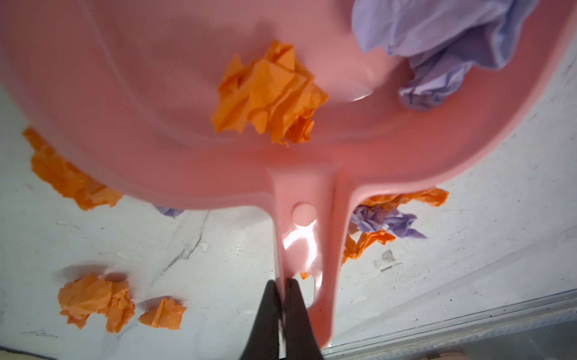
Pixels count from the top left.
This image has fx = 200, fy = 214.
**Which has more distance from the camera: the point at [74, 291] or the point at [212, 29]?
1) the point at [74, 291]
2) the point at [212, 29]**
1) the point at [74, 291]

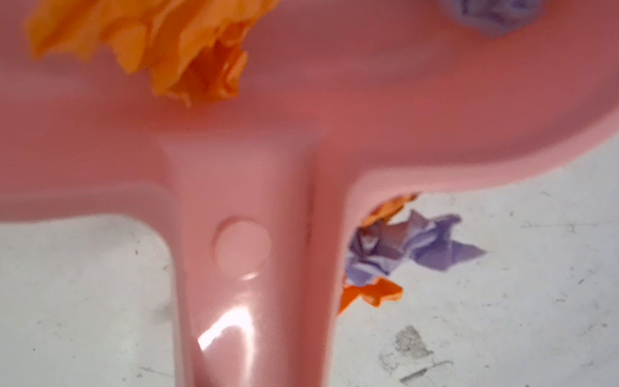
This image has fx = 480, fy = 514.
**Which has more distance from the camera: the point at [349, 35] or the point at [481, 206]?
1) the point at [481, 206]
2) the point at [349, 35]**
1) the point at [481, 206]

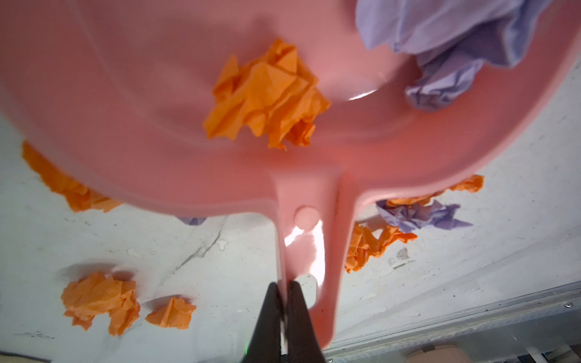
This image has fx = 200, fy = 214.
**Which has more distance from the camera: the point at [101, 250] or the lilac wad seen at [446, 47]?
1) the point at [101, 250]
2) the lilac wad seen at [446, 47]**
1) the point at [101, 250]

